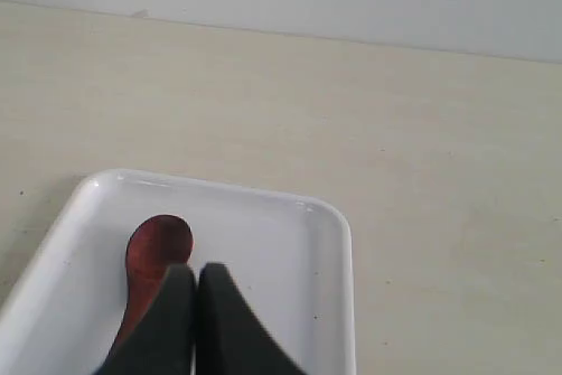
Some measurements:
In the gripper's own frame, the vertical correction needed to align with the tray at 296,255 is 12.7 cm down.
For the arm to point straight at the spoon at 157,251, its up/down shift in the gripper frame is 11.3 cm down.
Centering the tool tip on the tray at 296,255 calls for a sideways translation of 6.7 cm right.
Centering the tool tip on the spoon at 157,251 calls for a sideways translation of 2.8 cm left.
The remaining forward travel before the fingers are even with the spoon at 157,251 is 21.5 cm.
